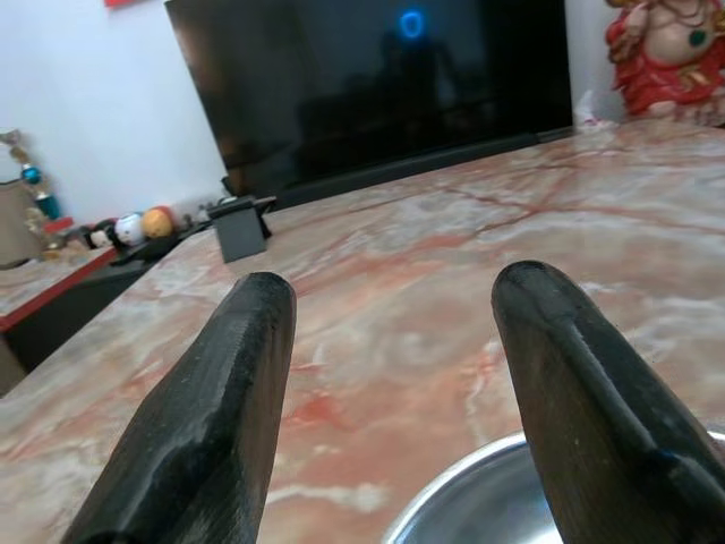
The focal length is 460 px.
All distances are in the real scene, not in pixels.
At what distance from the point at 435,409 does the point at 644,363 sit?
223mm

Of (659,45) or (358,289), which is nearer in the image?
(358,289)

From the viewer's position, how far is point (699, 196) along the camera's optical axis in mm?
450

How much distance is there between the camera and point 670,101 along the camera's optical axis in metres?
1.214

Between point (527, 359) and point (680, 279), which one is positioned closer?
point (527, 359)

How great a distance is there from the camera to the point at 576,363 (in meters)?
0.068

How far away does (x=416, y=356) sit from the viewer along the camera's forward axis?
33.3 centimetres

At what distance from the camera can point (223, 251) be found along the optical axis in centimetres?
67.0

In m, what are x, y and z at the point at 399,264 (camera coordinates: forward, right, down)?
(0.491, 0.036, -0.007)

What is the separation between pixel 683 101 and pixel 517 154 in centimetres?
75.1

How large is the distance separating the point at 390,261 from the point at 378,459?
278 mm

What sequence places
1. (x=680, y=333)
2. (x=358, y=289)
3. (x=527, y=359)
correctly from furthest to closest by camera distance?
(x=358, y=289)
(x=680, y=333)
(x=527, y=359)

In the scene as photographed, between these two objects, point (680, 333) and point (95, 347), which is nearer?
point (680, 333)

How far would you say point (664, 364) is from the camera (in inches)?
10.31

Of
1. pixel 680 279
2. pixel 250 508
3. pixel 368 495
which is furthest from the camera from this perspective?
pixel 680 279

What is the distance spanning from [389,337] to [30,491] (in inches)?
10.73

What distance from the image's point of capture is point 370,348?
35.8cm

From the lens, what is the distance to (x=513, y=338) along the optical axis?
95 mm

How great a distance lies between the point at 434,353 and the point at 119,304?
499 millimetres

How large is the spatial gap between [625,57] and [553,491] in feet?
4.701

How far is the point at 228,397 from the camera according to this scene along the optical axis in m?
0.061

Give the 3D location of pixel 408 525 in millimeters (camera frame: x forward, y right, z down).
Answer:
(180, 17, 100)

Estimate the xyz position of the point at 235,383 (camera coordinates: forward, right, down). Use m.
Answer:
(0.063, -0.018, 0.016)
